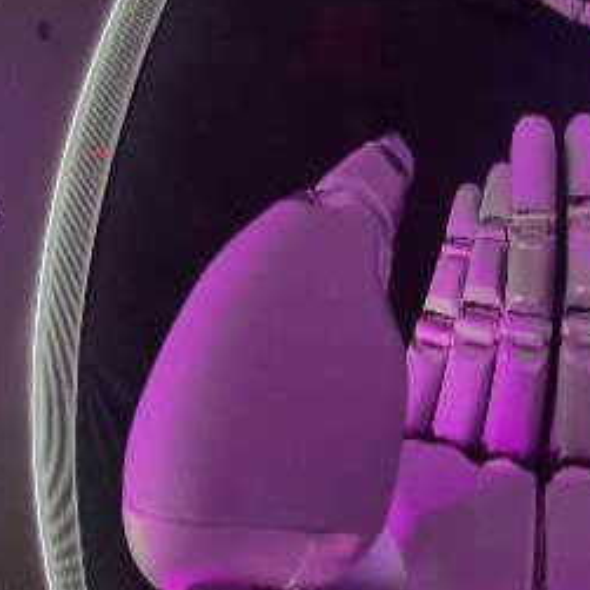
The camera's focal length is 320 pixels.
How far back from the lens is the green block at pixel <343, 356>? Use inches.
No green block in view, so I can't say.
Give me the range from the camera to point <226, 172>. Use inches.
Roughly 34.9 inches.
Can you see the bright strip?
Yes.
Tell me the distance from the viewpoint to point <83, 276>. Use inches.
Roughly 50.0 inches.
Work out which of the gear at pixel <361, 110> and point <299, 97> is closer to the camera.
This photo doesn't show any gear.
